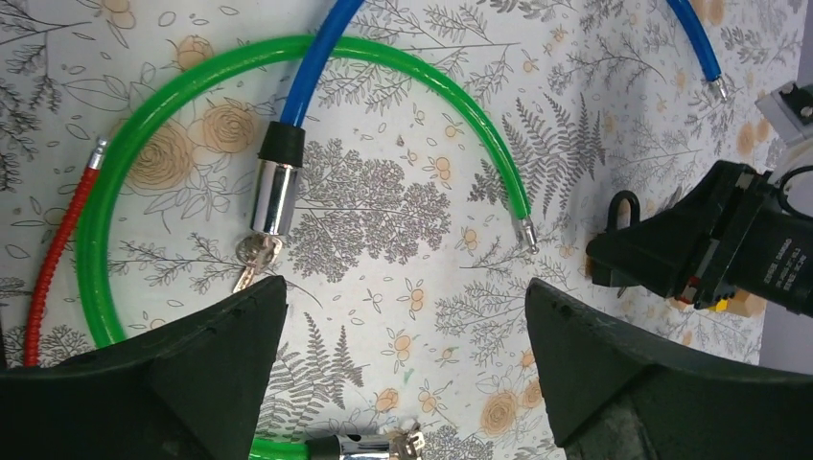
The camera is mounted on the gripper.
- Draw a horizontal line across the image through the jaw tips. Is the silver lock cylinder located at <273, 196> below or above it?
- The silver lock cylinder located at <273, 196> appears above the jaw tips in the image.
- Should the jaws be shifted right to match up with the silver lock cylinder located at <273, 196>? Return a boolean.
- False
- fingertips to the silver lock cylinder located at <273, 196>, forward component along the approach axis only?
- 0.075 meters along the approach axis.
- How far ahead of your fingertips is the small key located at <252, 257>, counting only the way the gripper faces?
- Something like 0.064 meters.
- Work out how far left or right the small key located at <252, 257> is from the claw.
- Estimate: 0.090 meters left.
